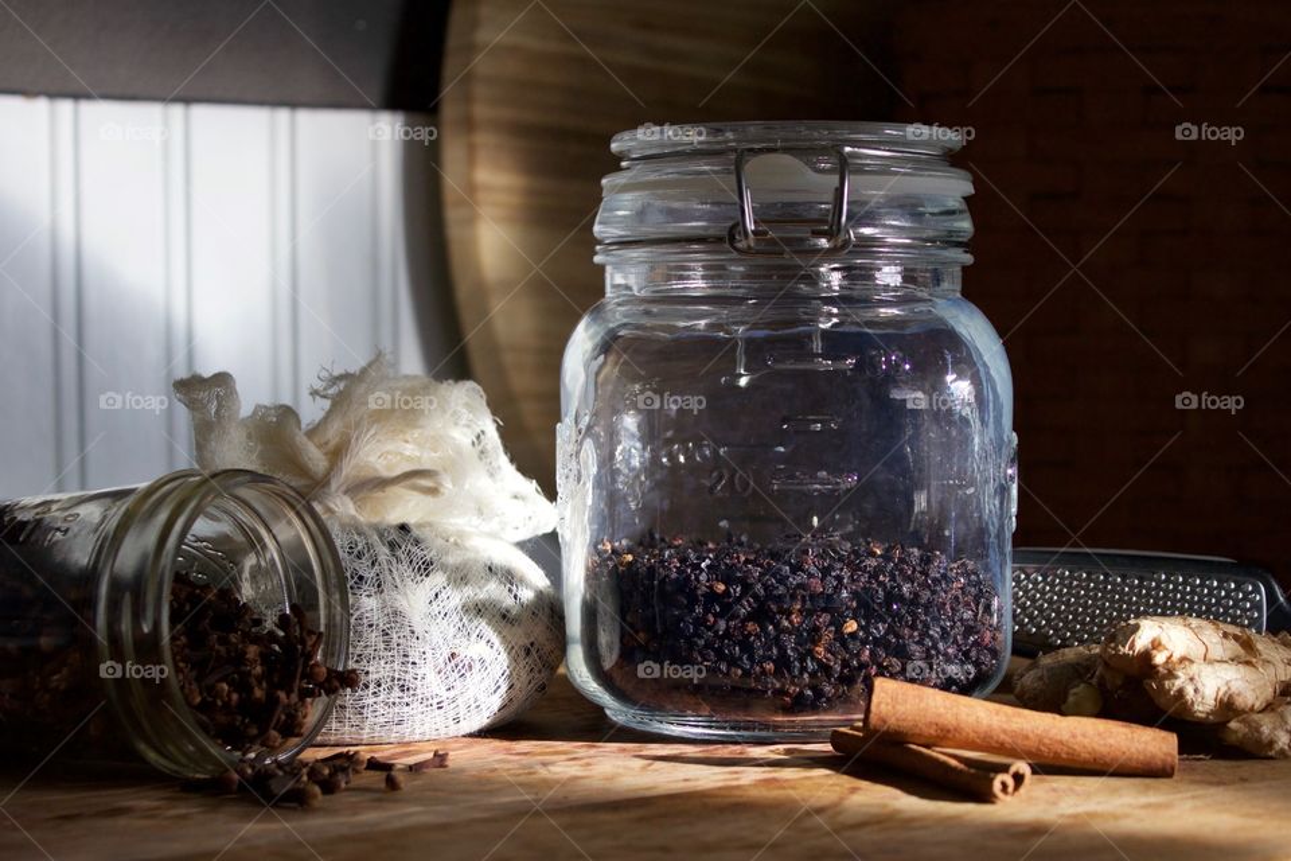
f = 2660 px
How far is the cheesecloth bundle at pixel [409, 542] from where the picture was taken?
70.8 centimetres
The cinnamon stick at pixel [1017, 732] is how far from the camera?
65.8 centimetres
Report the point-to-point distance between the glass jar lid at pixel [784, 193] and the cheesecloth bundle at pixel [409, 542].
13.6 centimetres
